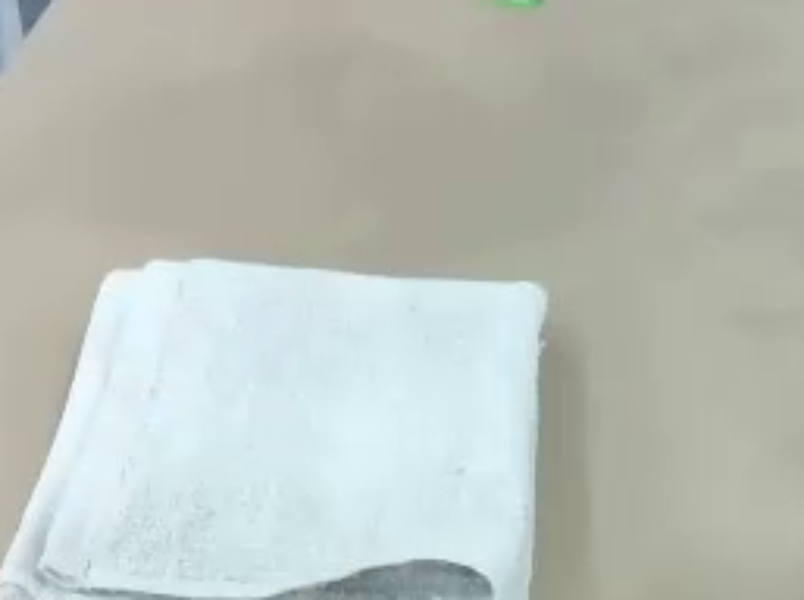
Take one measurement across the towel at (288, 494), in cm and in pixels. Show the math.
True size ≈ 18.1 cm
Edges: (39, 481), (533, 507)
Apparent size = sqrt((533 - 39)^2 + (507 - 481)^2) = 495 px
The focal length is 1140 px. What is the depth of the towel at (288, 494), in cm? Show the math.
Distance = focal length * true size / apparent size = 1140 * 18.1 / 495 = 41.7 cm
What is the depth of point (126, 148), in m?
0.567
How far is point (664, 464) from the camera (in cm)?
42.9
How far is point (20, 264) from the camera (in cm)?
50.1
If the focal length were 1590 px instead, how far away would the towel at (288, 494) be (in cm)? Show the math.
Distance = focal length * true size / apparent size = 1590 * 18.1 / 495 = 58.1 cm
